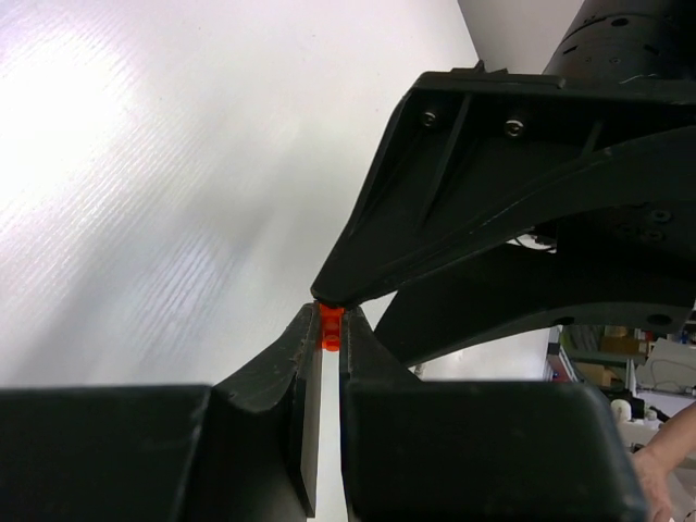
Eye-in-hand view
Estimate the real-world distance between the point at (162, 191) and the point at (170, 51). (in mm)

Around 94 millimeters

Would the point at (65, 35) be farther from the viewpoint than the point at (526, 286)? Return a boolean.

True

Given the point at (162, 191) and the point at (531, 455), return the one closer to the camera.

The point at (531, 455)

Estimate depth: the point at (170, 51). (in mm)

Around 280 millimeters

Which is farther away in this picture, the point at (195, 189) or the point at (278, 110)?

The point at (278, 110)

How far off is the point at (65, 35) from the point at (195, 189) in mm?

Around 108 millimeters

